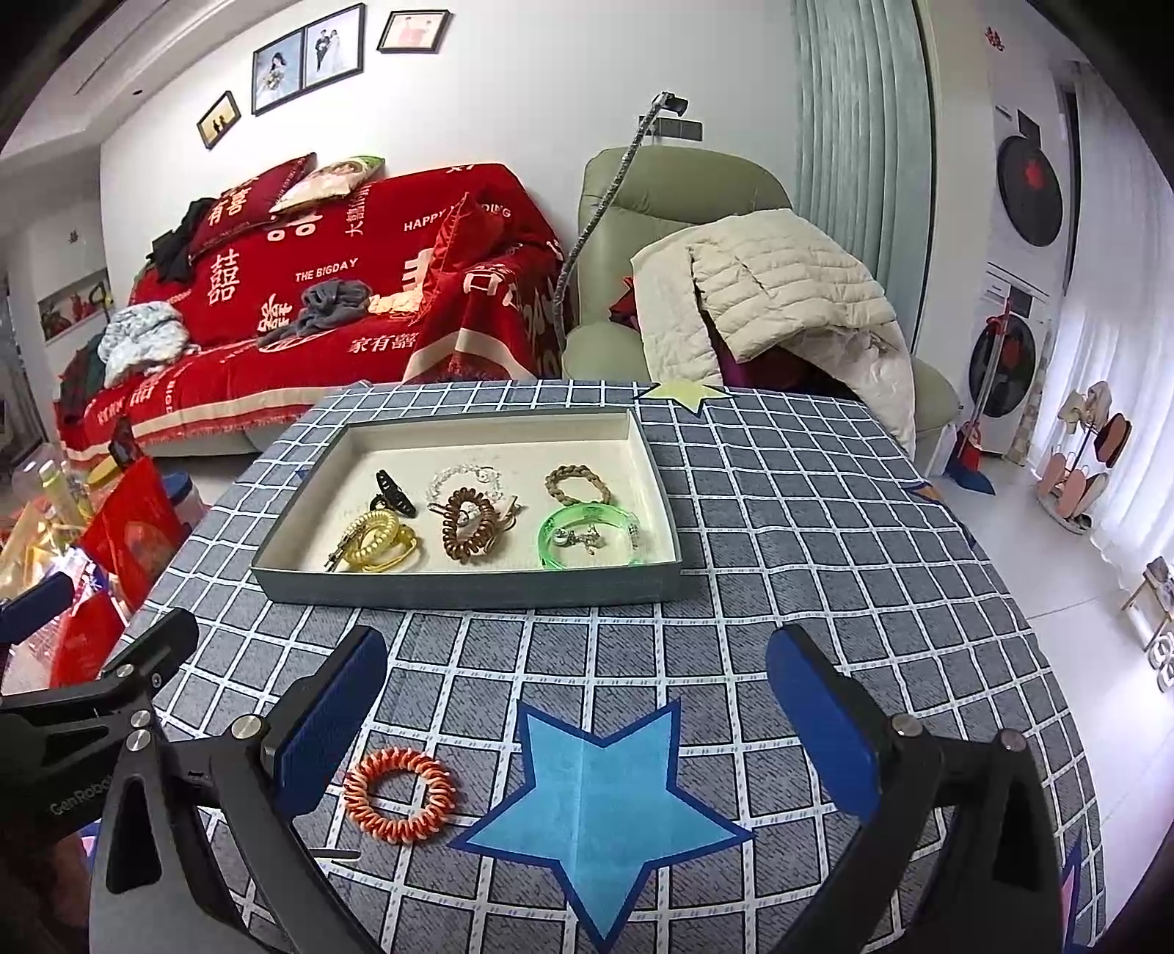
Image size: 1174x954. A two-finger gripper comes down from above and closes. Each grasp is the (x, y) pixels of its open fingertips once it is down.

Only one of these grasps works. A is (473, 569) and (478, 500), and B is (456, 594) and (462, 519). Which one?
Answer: A

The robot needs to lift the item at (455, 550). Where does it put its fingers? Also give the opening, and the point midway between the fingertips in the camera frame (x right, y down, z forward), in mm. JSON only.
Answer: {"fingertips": [[439, 516], [515, 529]], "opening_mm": 65, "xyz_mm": [-74, 16, 335]}

